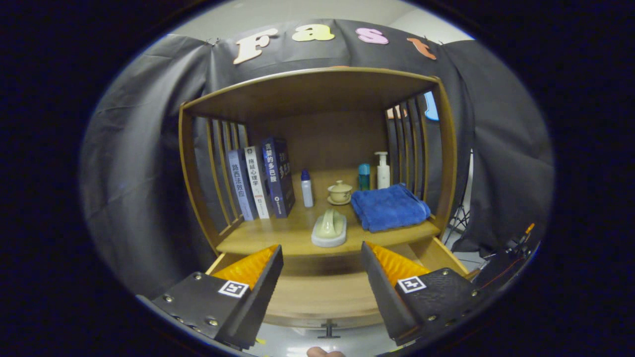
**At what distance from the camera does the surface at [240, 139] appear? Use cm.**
52.9 centimeters.

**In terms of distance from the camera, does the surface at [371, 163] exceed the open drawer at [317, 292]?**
Yes.

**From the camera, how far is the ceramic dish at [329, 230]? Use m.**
0.309 meters.

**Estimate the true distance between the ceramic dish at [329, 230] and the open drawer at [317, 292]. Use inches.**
7.5 inches.

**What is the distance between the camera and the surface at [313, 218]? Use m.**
0.430 meters.

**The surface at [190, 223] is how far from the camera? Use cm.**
61.5 centimeters.

